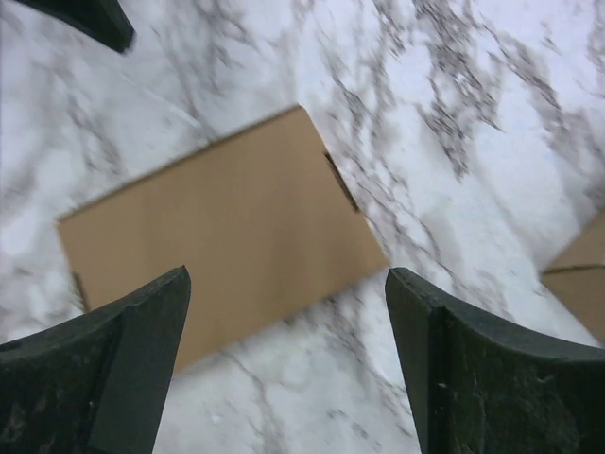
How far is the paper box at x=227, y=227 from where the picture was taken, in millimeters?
approximately 259 mm
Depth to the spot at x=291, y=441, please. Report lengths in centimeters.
approximately 26.1 cm
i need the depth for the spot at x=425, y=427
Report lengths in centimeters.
approximately 10.7 cm
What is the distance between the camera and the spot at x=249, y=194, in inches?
approximately 10.4 in
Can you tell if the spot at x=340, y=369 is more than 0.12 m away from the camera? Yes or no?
yes
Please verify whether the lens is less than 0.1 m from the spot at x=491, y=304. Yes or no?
no
